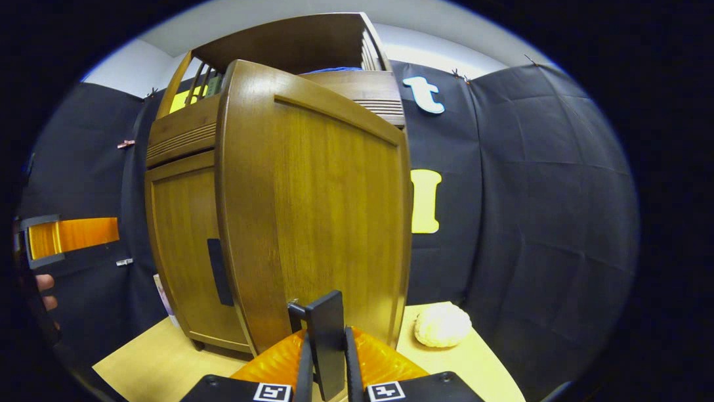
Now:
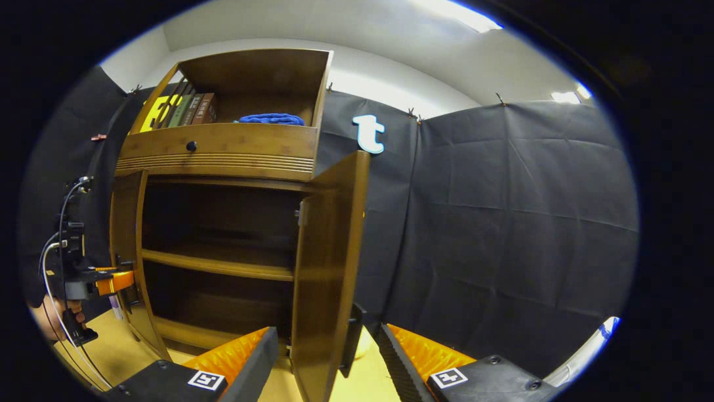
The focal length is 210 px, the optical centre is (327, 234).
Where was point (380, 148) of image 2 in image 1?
[441, 107]
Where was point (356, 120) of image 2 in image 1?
[406, 82]
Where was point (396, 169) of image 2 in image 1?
[460, 128]
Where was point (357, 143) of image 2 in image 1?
[417, 104]
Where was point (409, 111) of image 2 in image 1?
[454, 72]
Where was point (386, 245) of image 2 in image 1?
[469, 212]
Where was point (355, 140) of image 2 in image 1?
[413, 101]
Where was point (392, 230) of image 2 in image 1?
[472, 196]
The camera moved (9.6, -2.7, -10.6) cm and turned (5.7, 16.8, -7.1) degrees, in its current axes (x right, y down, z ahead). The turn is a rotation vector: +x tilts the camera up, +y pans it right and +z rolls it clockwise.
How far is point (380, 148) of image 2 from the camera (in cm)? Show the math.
Same point in image 1: (441, 107)
Lens distortion: too large to triangulate
Depth ≈ 109.0 cm
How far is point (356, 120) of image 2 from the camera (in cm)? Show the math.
Same point in image 1: (406, 82)
Lens distortion: too large to triangulate
Depth ≈ 103.5 cm
